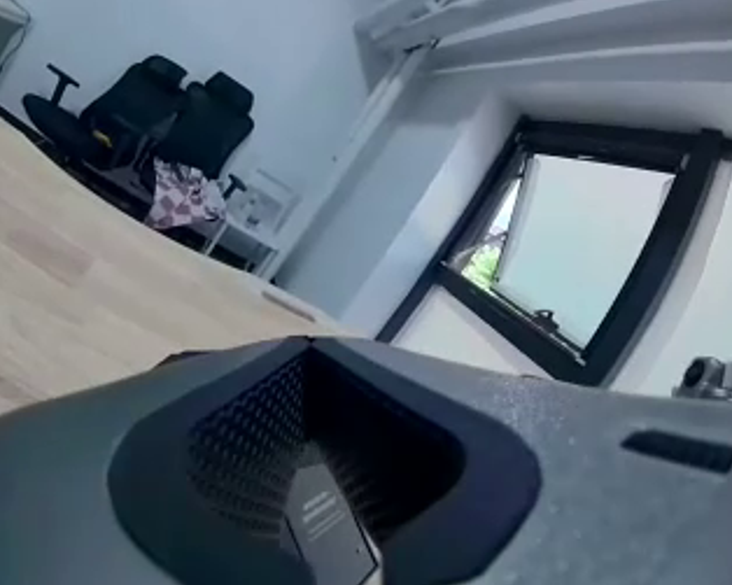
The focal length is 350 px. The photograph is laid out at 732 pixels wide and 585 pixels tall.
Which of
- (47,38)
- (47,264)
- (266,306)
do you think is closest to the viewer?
(47,264)

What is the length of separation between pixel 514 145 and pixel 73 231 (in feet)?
5.96

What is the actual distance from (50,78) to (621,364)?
3176 millimetres

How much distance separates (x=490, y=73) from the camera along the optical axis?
1.54m

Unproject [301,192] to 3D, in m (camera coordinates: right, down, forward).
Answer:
(-0.458, -0.707, 2.439)

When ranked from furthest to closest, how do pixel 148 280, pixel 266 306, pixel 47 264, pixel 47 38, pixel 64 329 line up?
pixel 47 38 > pixel 266 306 > pixel 148 280 > pixel 47 264 > pixel 64 329

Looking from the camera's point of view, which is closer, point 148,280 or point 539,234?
point 148,280

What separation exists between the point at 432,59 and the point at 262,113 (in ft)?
4.01

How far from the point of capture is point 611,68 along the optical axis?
991 mm

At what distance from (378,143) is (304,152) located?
581 mm

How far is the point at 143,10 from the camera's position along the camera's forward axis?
57.35 inches

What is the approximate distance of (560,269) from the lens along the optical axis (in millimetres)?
1579

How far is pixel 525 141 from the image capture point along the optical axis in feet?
5.20

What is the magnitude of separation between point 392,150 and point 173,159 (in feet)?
4.51

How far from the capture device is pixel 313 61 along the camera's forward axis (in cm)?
206.4

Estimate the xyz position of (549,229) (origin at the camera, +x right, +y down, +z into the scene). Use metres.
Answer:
(0.880, -0.257, 1.624)

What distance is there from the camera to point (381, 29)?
1913 mm

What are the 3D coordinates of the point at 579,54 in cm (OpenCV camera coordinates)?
(91.9, -88.3, 112.7)

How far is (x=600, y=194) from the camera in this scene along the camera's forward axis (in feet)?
4.48

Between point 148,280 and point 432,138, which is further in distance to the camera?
point 432,138

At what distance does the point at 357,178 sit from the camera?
2193mm

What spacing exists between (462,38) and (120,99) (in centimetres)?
207.4

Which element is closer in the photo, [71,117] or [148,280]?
[148,280]
